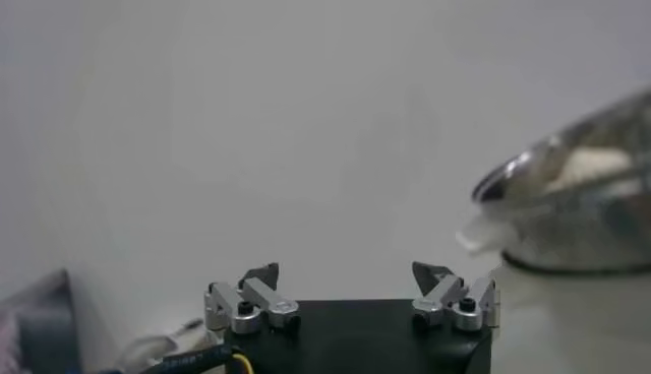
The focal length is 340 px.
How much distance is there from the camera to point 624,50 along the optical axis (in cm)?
58.3

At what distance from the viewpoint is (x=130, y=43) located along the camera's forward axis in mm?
709

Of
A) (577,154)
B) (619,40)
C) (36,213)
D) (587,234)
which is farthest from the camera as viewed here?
(36,213)

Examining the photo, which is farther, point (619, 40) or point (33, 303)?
point (33, 303)

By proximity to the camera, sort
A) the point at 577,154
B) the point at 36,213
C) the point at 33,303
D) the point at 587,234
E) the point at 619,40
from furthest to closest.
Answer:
the point at 36,213, the point at 33,303, the point at 619,40, the point at 577,154, the point at 587,234

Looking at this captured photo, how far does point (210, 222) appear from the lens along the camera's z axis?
28.08 inches

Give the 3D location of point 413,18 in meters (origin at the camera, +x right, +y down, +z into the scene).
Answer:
(0.168, -0.331, 0.636)

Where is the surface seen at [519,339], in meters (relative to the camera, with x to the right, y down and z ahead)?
(0.266, 0.203, 0.457)

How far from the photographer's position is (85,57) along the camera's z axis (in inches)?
28.52

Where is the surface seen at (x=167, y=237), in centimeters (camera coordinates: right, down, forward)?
(-34.5, 9.7, 72.8)

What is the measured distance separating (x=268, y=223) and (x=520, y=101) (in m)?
0.54

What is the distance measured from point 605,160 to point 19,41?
110.3 cm

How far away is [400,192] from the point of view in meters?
0.66

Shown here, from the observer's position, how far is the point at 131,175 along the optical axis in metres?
0.73

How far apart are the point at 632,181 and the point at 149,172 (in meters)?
0.77

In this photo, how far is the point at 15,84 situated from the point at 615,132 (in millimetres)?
1123

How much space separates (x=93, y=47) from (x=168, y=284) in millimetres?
540

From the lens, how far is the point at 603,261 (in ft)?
0.79

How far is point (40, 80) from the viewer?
74.3 cm

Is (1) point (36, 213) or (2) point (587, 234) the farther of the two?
(1) point (36, 213)

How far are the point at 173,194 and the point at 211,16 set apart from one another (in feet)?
1.24

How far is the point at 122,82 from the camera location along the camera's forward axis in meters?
0.72

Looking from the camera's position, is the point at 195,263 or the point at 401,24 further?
the point at 195,263
